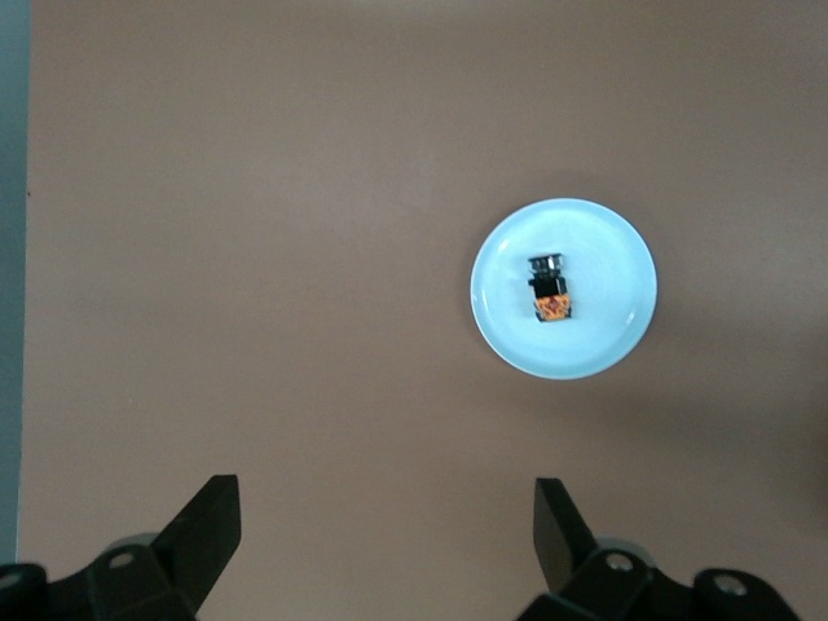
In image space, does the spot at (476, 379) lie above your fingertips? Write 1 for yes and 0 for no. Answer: 1.
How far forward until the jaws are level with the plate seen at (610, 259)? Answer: It's 359 millimeters.
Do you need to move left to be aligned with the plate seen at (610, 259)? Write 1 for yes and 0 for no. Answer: 0
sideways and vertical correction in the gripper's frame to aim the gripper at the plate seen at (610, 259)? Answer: Move the gripper 207 millimeters right and 89 millimeters up.
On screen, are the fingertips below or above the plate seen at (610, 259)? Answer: The fingertips appear below the plate seen at (610, 259) in the camera image.
